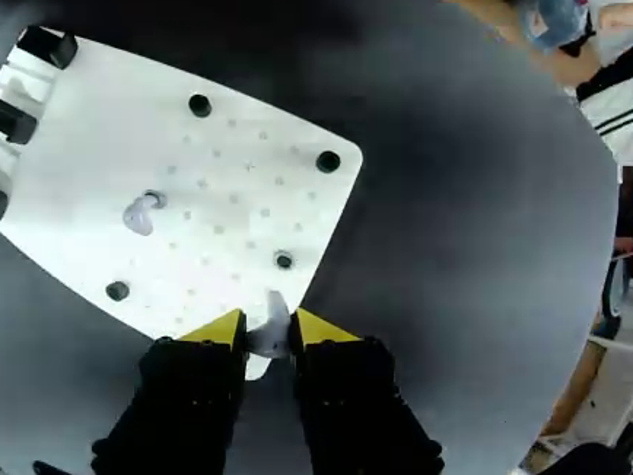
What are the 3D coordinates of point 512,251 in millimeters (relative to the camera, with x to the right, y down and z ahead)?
(161, 16, 216)

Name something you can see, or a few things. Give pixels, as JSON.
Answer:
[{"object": "small lavender earbud", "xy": [269, 335]}]

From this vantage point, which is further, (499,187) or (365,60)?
(499,187)

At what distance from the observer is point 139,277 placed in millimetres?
160

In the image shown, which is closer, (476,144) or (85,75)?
(85,75)

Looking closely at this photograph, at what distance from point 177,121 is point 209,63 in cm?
4.6

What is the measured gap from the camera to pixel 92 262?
0.504ft

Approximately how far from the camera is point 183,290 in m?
0.166

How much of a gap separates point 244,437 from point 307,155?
197 millimetres

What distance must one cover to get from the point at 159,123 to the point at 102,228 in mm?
73

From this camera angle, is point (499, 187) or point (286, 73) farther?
point (499, 187)

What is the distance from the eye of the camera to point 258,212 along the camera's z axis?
171 mm

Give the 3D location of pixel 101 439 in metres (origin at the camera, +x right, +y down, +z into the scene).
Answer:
(-0.161, 0.171, 0.162)

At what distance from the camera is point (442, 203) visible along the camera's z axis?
0.657 ft

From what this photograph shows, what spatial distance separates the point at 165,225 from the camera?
162 mm

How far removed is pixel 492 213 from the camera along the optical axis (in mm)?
210

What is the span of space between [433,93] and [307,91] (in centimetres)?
9.5

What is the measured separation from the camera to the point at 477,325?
0.697 feet
